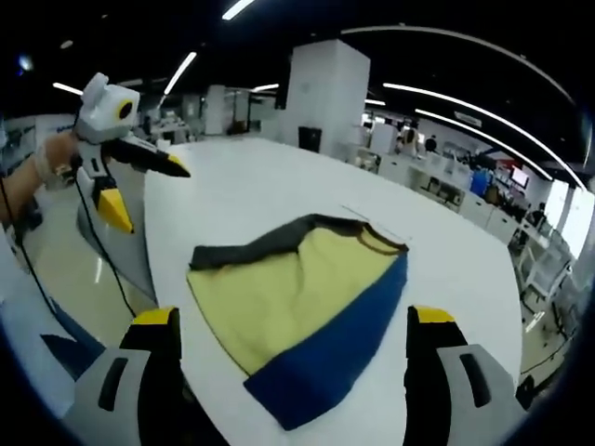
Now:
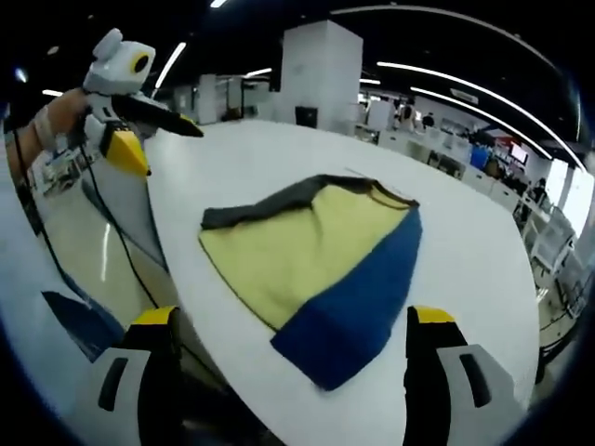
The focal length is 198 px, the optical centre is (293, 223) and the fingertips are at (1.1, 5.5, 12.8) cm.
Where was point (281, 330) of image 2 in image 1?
[253, 376]
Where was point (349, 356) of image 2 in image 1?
[311, 404]
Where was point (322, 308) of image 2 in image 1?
[292, 361]
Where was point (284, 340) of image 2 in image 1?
[256, 384]
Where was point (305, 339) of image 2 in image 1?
[274, 386]
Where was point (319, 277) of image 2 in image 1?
[294, 329]
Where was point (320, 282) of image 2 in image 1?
[295, 334]
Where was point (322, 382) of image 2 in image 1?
[285, 421]
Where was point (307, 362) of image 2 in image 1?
[274, 405]
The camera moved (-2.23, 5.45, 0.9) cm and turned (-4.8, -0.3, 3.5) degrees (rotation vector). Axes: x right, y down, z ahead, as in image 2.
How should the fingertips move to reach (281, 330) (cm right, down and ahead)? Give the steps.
Same point in image 1: (253, 376)
Lens distortion: too large to triangulate
Depth by eye ≈ 18.2 cm
Right of the camera ≈ -1.3 cm
Down from the camera ≈ 11.1 cm
From the fingertips = (right, down, depth) - fingertips = (-1.3, 11.1, 18.2) - (1.1, 5.5, 12.8) = (-2.4, 5.6, 5.4) cm
Between the fingers? no
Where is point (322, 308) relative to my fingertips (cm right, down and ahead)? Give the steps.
Same point in image 1: (292, 361)
Lens distortion: too large to triangulate
Depth by eye ≈ 18.6 cm
Right of the camera ≈ 2.9 cm
Down from the camera ≈ 8.6 cm
From the fingertips = (right, down, depth) - fingertips = (2.9, 8.6, 18.6) - (1.1, 5.5, 12.8) = (1.8, 3.1, 5.8) cm
Between the fingers? no
